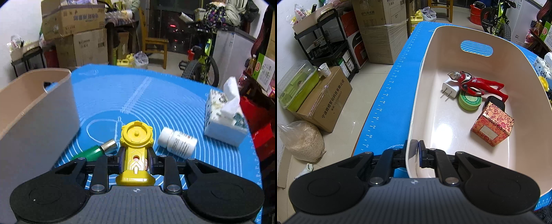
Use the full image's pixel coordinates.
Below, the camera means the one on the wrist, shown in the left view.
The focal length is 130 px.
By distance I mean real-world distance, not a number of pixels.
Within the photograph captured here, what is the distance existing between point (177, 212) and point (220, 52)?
1.72m

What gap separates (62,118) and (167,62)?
7.475 ft

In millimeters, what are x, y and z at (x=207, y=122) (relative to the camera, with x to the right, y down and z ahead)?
(148, 3, 241)

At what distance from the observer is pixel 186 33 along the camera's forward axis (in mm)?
2299

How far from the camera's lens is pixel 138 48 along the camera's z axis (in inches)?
70.43

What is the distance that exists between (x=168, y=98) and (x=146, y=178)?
28.4 cm

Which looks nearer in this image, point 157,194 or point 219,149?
point 157,194

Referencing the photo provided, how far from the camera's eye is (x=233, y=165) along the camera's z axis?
18.9 cm

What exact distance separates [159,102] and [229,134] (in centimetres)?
19.5

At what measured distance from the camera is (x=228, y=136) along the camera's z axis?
0.21m

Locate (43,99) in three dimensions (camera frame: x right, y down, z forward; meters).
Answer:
(-0.120, -0.028, 0.131)

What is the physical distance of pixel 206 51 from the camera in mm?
756

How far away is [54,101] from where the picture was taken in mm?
154

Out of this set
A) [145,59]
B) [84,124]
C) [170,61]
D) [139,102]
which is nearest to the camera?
[84,124]

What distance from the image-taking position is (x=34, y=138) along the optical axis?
13.0cm

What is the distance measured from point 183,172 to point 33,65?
1.40 meters

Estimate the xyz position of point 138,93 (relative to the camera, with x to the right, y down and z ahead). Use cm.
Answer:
(0.5, -7.9, 36.3)

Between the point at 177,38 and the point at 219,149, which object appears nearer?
the point at 219,149

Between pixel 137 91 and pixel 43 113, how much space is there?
277 mm

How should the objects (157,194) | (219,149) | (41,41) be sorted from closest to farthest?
(157,194), (219,149), (41,41)

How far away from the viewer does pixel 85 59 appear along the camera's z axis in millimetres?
883

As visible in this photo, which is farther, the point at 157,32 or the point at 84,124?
the point at 157,32

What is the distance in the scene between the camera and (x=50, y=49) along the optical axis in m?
0.79
